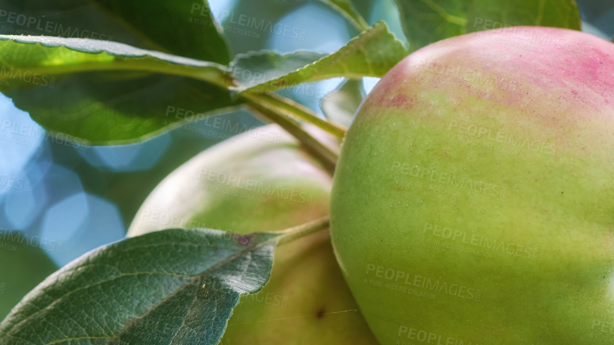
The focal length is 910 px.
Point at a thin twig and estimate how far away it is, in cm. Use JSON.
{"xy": [294, 111], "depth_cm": 17.2}
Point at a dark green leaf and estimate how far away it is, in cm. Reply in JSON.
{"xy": [120, 105], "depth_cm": 17.3}
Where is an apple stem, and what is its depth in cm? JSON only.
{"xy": [296, 133], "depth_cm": 17.5}
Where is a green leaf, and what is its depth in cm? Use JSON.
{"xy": [318, 65], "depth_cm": 15.0}
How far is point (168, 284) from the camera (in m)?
0.147
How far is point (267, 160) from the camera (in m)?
0.174
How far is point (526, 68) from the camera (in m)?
0.138
